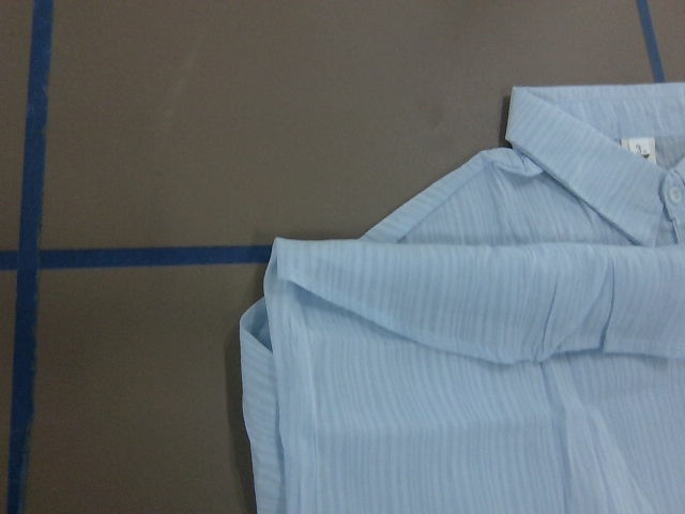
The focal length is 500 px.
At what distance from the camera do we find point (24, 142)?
0.830 ft

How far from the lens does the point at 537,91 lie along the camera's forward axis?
0.325 meters

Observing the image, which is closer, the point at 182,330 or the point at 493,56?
the point at 182,330

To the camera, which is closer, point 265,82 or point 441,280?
point 441,280

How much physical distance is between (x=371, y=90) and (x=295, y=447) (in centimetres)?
20.6

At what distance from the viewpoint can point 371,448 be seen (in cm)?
25.1

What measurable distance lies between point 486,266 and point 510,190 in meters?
0.058

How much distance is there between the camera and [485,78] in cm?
32.0

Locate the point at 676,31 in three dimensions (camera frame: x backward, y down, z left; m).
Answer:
(-0.365, -0.169, -0.247)

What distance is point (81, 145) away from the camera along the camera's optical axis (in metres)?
0.259

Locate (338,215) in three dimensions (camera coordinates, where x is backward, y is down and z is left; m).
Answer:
(-0.280, -0.025, 0.002)

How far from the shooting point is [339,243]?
0.849ft

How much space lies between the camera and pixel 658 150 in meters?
0.337

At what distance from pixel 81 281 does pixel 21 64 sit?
4.78 inches

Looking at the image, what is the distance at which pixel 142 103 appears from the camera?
0.270 metres

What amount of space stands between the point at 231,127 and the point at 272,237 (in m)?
0.066

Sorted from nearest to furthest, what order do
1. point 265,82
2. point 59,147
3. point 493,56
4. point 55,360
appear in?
point 55,360, point 59,147, point 265,82, point 493,56

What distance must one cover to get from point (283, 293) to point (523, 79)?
21.5 centimetres

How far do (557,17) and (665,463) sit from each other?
29.4cm

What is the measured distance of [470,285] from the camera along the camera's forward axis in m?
0.270

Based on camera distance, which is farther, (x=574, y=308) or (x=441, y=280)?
(x=574, y=308)

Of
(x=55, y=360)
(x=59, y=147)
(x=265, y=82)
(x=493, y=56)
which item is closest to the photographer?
(x=55, y=360)

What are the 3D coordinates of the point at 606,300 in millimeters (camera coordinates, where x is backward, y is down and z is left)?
(-297, 24, -157)
